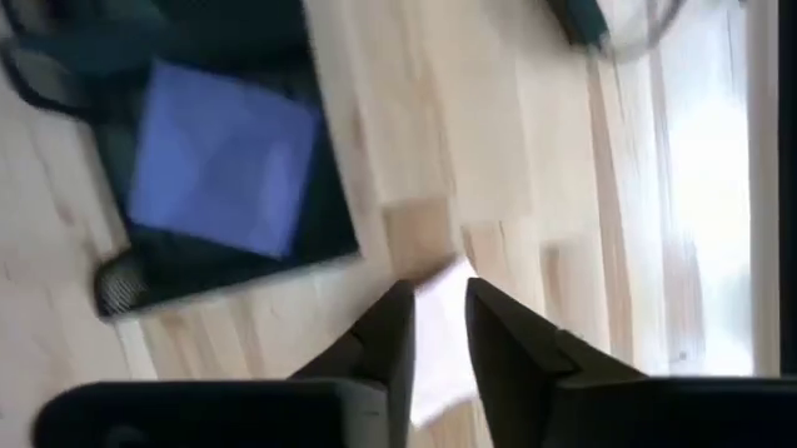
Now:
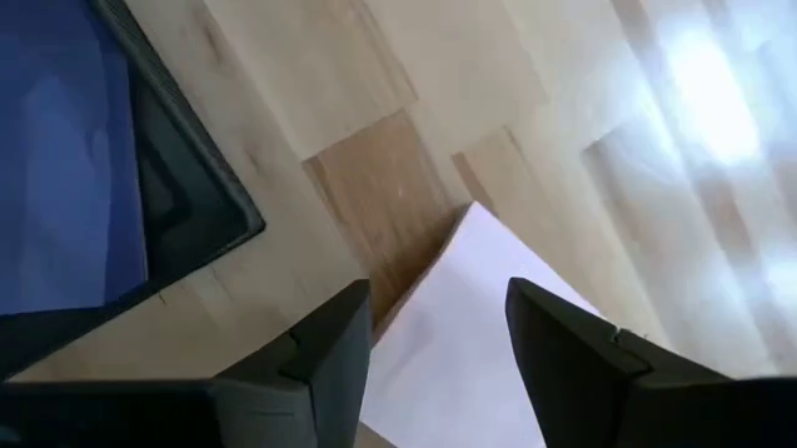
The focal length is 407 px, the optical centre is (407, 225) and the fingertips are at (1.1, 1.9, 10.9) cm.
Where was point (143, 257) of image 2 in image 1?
[294, 244]
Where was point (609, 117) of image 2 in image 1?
[566, 231]
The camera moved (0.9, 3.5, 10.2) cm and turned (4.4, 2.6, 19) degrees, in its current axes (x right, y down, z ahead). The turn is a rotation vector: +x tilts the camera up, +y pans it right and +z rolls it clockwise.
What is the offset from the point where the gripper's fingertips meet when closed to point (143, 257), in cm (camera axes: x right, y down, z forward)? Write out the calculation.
In image 1: (294, 244)
Lens distortion: small
Without the rotation = (294, 244) rotated by (-4.4, -2.6, -19) degrees = (291, 315)
Parallax in x = 291 − 143 = 148 px
Pixels from centre = 291 − 407 = -116 px
Depth = (focal length × move right − pixels from centre × move ahead) / parallax = (407 × 0.9 − (-116) × 10.2) / 148 = (366.3 − (-1183.2)) / 148 = 1549.5 / 148 = 10.5 cm
Right of the camera = (x − centre x) × depth / focal length = (143 − 407) × 10.5 / 407 = -6.8 cm
Down from the camera = (y − centre y) × depth / focal length = (257 − 225) × 10.5 / 407 = 0.8 cm
From the fingertips = (right, down, depth) − fingertips = (-6.8, 0.8, 10.5) − (1.1, 1.9, 10.9) = (-7.9, -1.1, -0.4) cm
Between the fingers? no
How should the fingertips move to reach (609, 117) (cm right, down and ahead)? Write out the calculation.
In image 1: (566, 231)
Lens distortion: small
Without the rotation = (566, 231) rotated by (-4.4, -2.6, -19) degrees = (544, 213)
Parallax in y = 213 − 117 = 96 px
Pixels from centre = 213 − 225 = -12 px
Depth = (focal length × move down − pixels from centre × move ahead) / parallax = (407 × 3.5 − (-12) × 10.2) / 96 = (1424.5 − (-122.4)) / 96 = 1546.9 / 96 = 16.1 cm
Right of the camera = (x − centre x) × depth / focal length = (609 − 407) × 16.1 / 407 = 8.0 cm
Down from the camera = (y − centre y) × depth / focal length = (117 − 225) × 16.1 / 407 = -4.3 cm
From the fingertips = (right, down, depth) − fingertips = (8.0, -4.3, 16.1) − (1.1, 1.9, 10.9) = (6.9, -6.2, 5.2) cm
Between the fingers? no
